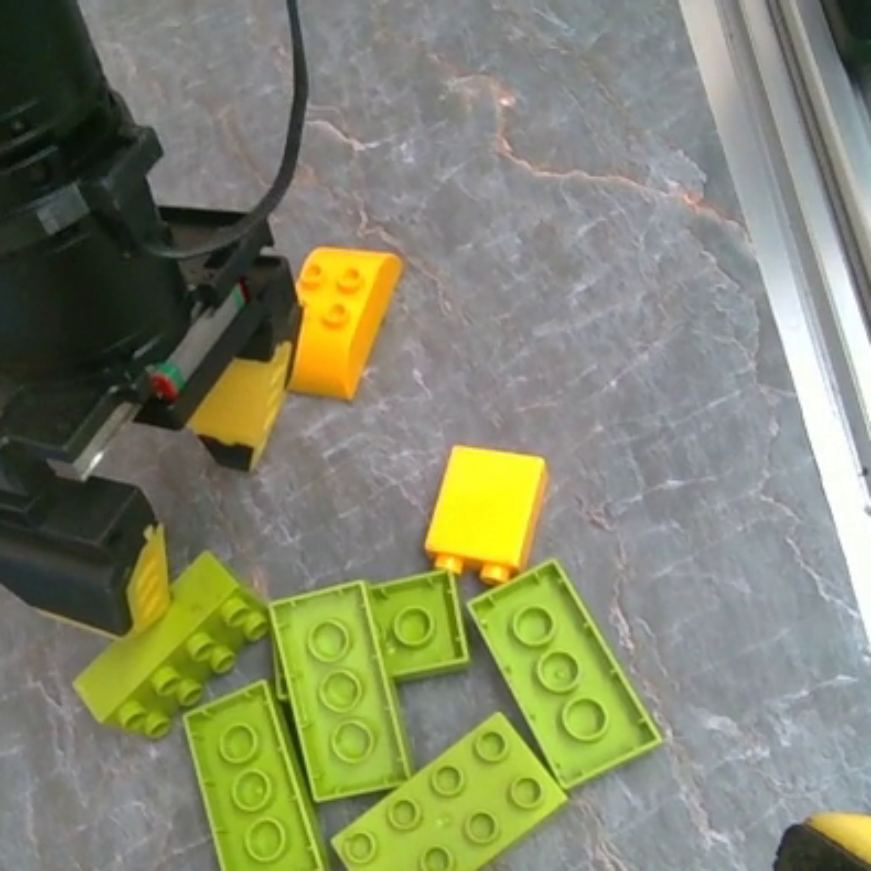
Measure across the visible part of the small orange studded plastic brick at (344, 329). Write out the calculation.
Real size ≈ 5.9 cm
Edge pixels: (337, 398), (352, 251)
Size in the image = √((352 - 337)² + (398 - 251)²) = 148 px
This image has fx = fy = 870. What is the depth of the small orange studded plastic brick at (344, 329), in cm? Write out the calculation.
Distance from the camera = focal length × real size / size in the image = 870 × 5.9 / 148 = 34.7 cm
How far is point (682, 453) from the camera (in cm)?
28.6
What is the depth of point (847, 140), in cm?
31.0
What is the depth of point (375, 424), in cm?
32.6
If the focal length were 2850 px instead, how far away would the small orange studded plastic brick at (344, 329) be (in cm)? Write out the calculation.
Distance from the camera = focal length × real size / size in the image = 2850 × 5.9 / 148 = 113.6 cm
